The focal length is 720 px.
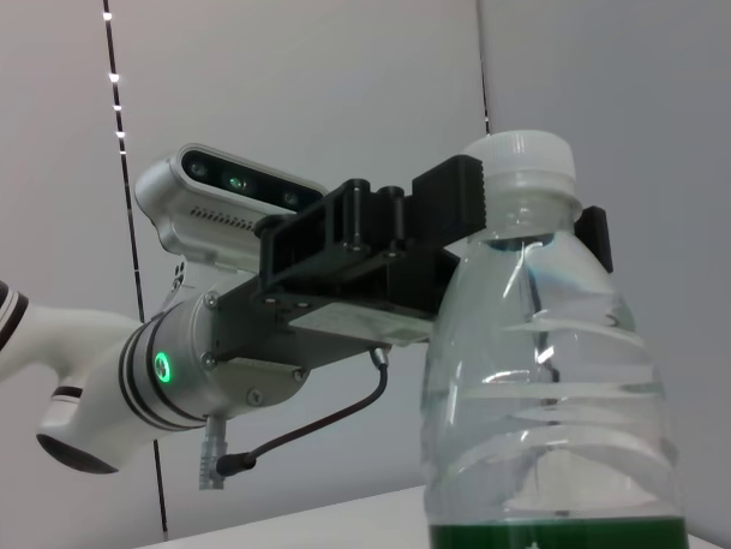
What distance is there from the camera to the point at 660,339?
62.8 centimetres

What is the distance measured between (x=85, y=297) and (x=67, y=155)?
0.445 feet

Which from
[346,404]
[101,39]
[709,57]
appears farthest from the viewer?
[346,404]

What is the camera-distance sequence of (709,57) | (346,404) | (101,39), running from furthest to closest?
(346,404)
(101,39)
(709,57)

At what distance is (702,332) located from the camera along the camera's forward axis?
58.2cm

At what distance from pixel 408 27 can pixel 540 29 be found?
154 millimetres

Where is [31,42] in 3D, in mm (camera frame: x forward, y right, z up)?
(688, -311, 216)

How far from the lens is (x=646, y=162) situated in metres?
0.622

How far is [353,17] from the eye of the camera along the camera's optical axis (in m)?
0.803

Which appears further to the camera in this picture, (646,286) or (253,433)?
(253,433)

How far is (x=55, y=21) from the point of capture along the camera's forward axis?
69.5 cm

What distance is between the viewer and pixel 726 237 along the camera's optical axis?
0.549 metres

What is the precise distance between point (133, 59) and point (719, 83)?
52.4cm

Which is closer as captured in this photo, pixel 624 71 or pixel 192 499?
pixel 624 71

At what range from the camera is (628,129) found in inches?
25.15

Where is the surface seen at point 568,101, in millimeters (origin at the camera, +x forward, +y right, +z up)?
(716, 198, 169)

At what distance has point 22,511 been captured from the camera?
0.680 metres

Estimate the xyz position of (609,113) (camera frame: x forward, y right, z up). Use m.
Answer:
(0.661, 0.220, 0.145)

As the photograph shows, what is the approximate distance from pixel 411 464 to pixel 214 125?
430 mm

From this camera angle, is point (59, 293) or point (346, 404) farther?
point (346, 404)

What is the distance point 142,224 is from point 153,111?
0.113 metres

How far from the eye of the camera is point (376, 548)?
648 millimetres

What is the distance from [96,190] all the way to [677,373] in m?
0.554
